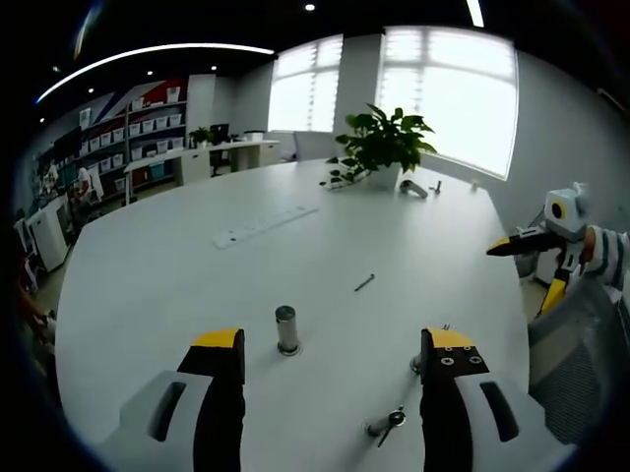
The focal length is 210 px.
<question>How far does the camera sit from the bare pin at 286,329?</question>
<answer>184 mm or so.</answer>
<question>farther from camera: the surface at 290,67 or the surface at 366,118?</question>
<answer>Probably the surface at 290,67.</answer>
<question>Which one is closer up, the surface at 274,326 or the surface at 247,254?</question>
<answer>The surface at 274,326, it seems.</answer>
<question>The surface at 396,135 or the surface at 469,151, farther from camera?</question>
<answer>The surface at 469,151 is further.</answer>
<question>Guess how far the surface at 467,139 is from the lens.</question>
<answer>1698 mm or so.</answer>
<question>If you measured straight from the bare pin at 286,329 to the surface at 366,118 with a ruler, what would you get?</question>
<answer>798 mm or so.</answer>
